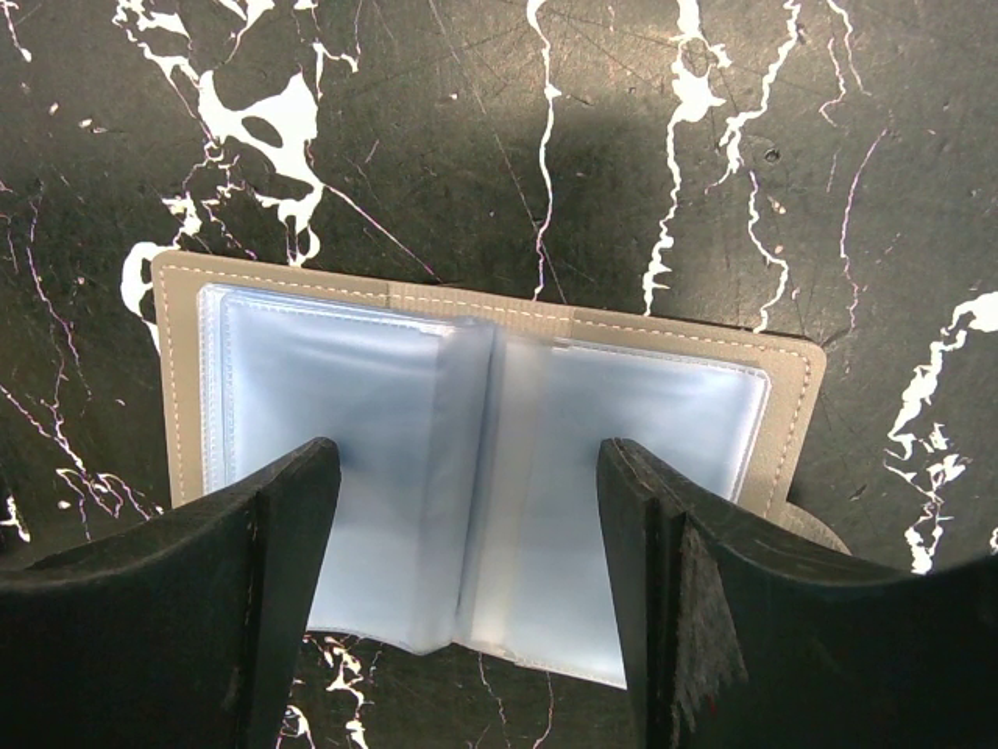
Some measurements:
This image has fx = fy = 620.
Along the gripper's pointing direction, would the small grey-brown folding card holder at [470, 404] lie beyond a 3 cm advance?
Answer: nope
